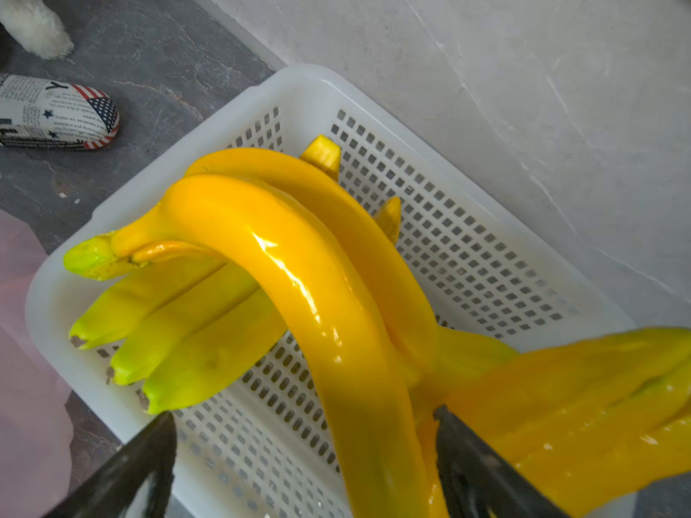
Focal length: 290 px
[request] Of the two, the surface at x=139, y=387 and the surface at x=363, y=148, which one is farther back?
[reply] surface at x=363, y=148
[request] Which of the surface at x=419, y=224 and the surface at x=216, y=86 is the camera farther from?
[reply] surface at x=216, y=86
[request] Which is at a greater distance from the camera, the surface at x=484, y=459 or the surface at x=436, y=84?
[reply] surface at x=436, y=84
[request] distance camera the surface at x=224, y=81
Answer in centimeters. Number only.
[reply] 33.1
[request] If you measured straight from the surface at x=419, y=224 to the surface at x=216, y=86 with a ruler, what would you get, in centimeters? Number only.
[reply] 27.6
